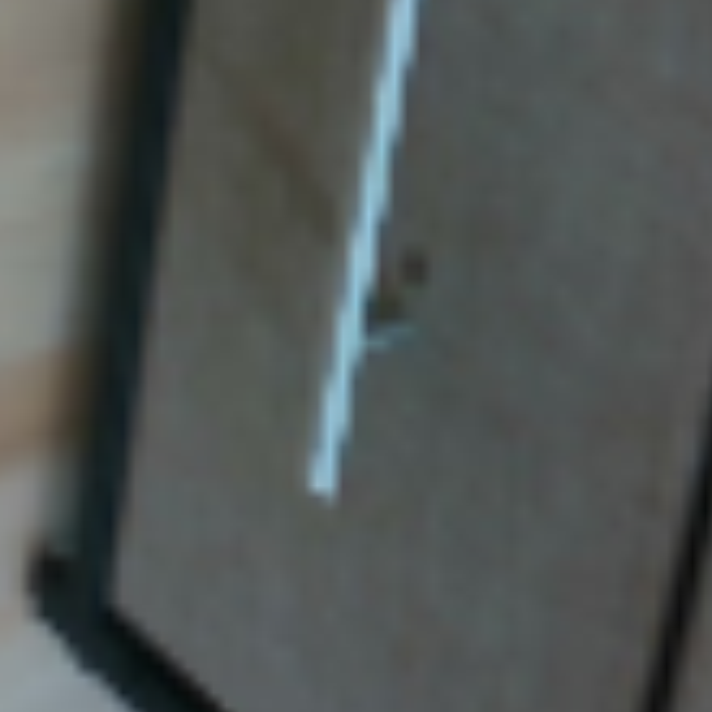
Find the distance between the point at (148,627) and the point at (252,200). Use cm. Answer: 12.3 cm
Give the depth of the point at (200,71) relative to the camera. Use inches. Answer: 20.4 in
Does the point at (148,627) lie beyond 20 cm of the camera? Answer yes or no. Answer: yes
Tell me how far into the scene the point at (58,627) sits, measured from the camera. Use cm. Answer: 57.7 cm
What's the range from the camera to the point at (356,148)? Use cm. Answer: 47.2 cm
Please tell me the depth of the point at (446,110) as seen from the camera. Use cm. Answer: 45.8 cm
